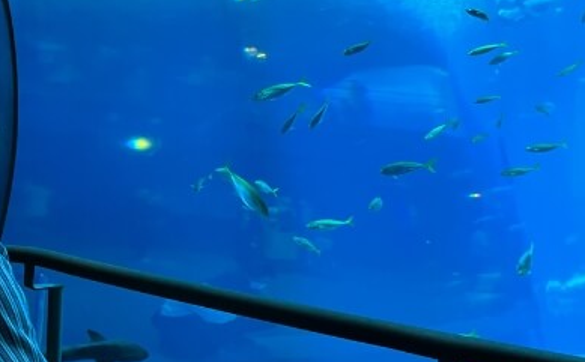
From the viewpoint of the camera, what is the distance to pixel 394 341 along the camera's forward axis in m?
1.37

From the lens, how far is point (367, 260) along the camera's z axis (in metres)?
24.4

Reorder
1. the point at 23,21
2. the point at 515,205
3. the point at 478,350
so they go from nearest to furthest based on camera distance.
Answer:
the point at 478,350
the point at 23,21
the point at 515,205

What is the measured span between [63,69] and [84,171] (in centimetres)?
286

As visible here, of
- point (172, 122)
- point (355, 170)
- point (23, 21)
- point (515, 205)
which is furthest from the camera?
point (515, 205)

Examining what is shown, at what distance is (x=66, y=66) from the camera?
754 inches

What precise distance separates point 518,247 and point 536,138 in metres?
7.59

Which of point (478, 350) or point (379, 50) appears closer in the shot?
point (478, 350)

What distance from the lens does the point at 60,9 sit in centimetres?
1874

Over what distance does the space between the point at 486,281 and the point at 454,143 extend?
5.28m

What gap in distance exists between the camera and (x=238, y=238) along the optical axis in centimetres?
2126

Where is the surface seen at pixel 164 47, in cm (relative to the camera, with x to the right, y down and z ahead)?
(-379, -397, 2100)

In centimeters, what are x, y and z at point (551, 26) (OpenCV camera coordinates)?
(1121, -673, 3141)

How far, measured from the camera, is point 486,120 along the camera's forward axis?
31694 mm

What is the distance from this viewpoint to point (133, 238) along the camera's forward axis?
63.1 feet

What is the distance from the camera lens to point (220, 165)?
21.5m

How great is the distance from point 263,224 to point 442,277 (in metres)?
7.37

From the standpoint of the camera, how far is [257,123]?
22578mm

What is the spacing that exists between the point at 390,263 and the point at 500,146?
30.6 feet

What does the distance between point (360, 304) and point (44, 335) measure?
2246cm

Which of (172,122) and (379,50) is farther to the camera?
(379,50)

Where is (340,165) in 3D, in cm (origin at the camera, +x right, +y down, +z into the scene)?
(169, -53, 2524)

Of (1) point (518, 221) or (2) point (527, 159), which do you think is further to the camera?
(2) point (527, 159)
